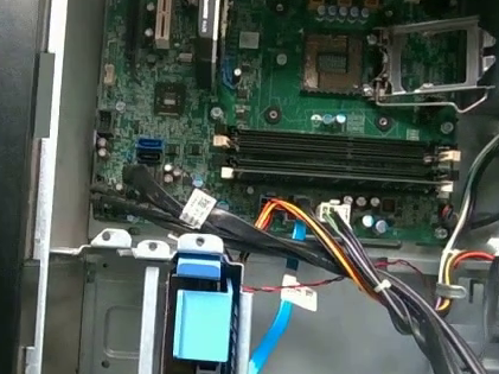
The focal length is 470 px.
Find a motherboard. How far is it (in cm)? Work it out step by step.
Position in the image: (264, 75)
Edge pixels: (101, 72), (443, 101)
Size in pixels = sqrt((443 - 101)^2 + (101 - 72)^2) = 343 px
Actual size: about 22.7 cm
Distance = focal length * actual size / size in pixels = 470 * 22.7 / 343 = 31.1 cm
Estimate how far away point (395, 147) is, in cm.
31.2
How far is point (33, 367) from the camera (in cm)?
17.2
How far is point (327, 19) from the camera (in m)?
0.320
